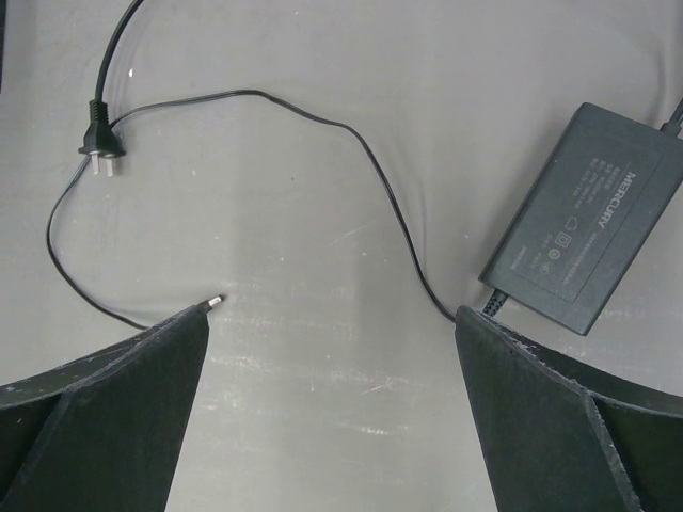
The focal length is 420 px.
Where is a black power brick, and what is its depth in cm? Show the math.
Location: (605, 186)
Endpoints: (533, 309), (642, 124)
Span in pixels = sqrt((642 - 533)**2 + (309 - 124)**2) = 215 px
Real span ~ 10.3 cm
Depth = focal length * real span / span in pixels = 420 * 10.3 / 215 = 20.1 cm
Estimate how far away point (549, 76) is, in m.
0.247
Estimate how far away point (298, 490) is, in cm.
27.7
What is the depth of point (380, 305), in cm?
26.8
